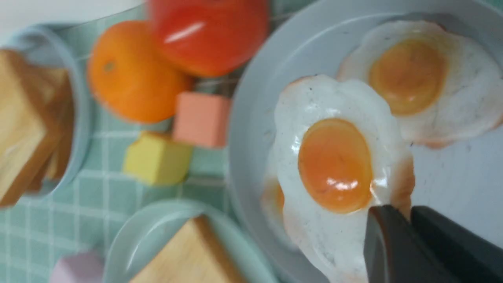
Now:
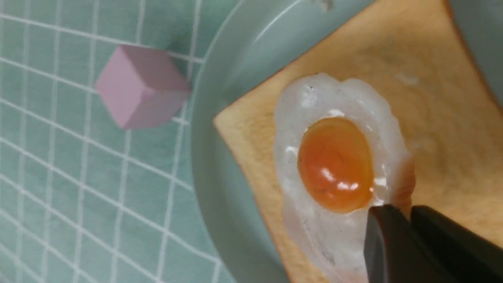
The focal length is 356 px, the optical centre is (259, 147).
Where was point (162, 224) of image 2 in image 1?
out of view
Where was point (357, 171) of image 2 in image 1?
moved
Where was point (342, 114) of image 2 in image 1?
moved
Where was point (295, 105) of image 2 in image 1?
moved
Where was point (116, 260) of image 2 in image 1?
out of view
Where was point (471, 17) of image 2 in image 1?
[228, 244]
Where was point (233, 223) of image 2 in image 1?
out of view
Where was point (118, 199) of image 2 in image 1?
out of view
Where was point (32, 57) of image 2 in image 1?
[15, 257]
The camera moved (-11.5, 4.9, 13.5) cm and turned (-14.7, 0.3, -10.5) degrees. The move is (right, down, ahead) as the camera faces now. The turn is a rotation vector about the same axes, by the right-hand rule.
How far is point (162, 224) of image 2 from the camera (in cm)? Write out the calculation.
Same point in image 1: out of view, so can't triangulate
Depth: about 27.0 cm
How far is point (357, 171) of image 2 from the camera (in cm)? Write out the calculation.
Same point in image 1: it moved, so can't triangulate
Depth: about 12.8 cm
